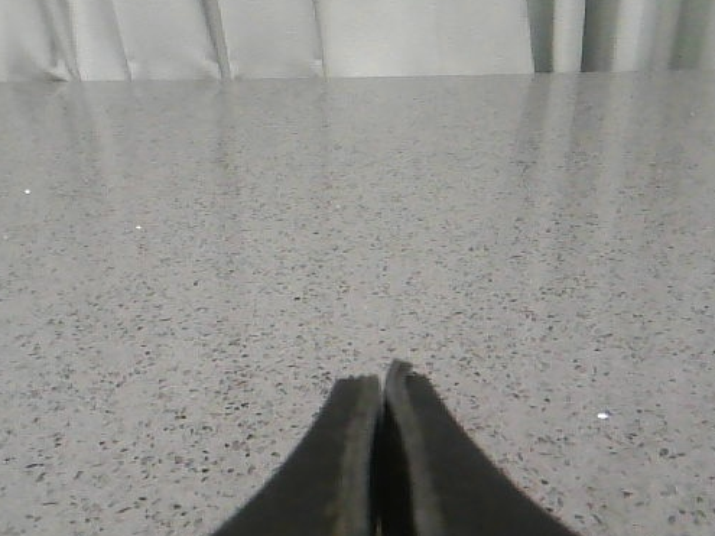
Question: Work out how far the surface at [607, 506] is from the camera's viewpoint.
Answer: I'd say 0.192 m.

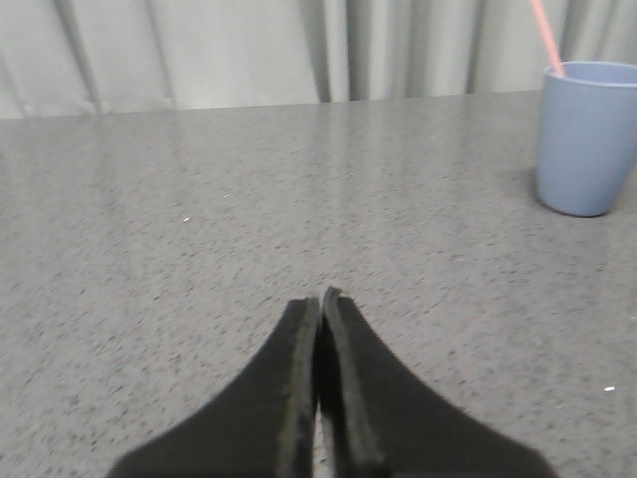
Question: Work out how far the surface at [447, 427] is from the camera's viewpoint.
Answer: I'd say 0.064 m.

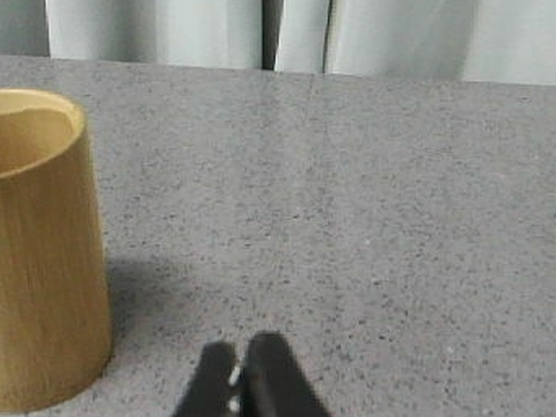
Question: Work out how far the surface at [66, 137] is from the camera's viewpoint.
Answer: I'd say 0.357 m.

